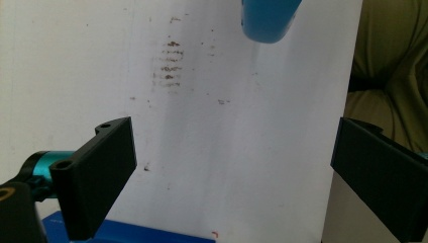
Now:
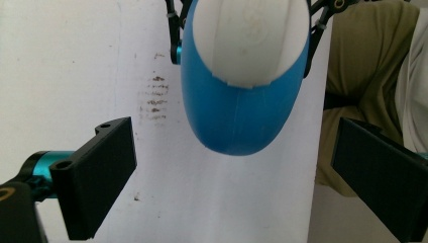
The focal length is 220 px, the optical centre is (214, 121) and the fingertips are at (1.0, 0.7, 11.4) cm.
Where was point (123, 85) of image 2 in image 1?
[137, 50]
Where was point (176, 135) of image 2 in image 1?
[189, 104]
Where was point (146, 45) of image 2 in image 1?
[163, 7]
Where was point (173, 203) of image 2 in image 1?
[183, 174]
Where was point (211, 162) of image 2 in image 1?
[225, 134]
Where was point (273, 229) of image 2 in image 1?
[288, 208]
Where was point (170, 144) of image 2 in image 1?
[182, 113]
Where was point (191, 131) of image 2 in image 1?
[205, 101]
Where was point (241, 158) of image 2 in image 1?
[257, 130]
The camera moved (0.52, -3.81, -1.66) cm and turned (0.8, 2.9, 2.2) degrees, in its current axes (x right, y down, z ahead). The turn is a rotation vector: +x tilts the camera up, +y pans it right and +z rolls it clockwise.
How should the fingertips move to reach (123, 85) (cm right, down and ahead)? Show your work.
Same point in image 1: (137, 50)
Lens distortion: small
With the camera's turn undone = (137, 50) rotated by (-0.8, -2.9, -2.2) degrees = (122, 55)
Parallax in y = 55 − 85 = -30 px
Pixels from centre = 55 − 121 = -66 px
Depth = (focal length × move down − pixels from centre × move ahead) / parallax = (220 × (-3.81) − (-66) × (-1.66)) / (-30) = (-838.2 − 109.56) / (-30) = -947.76 / (-30) = 31.6 cm
Right of the camera = (x − centre x) × depth / focal length = (123 − 214) × 31.6 / 220 = -13.1 cm
Down from the camera = (y − centre y) × depth / focal length = (85 − 121) × 31.6 / 220 = -5.2 cm
From the fingertips = (right, down, depth) − fingertips = (-13.1, -5.2, 31.6) − (1.0, 0.7, 11.4) = (-14.1, -5.9, 20.2) cm
Would closing now pinch that exact spot? no
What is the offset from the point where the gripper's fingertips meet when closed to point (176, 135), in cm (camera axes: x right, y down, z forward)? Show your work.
Same point in image 1: (189, 104)
Lens distortion: small
With the camera's turn undone = (189, 104) rotated by (-0.8, -2.9, -2.2) degrees = (177, 108)
Parallax in y = 108 − 135 = -27 px
Pixels from centre = 108 − 121 = -13 px
Depth = (focal length × move down − pixels from centre × move ahead) / parallax = (220 × (-3.81) − (-13) × (-1.66)) / (-27) = (-838.2 − 21.58) / (-27) = -859.78 / (-27) = 31.8 cm
Right of the camera = (x − centre x) × depth / focal length = (176 − 214) × 31.8 / 220 = -5.5 cm
Down from the camera = (y − centre y) × depth / focal length = (135 − 121) × 31.8 / 220 = 2.0 cm
From the fingertips = (right, down, depth) − fingertips = (-5.5, 2.0, 31.8) − (1.0, 0.7, 11.4) = (-6.5, 1.3, 20.4) cm
Would closing now pinch that exact spot? no
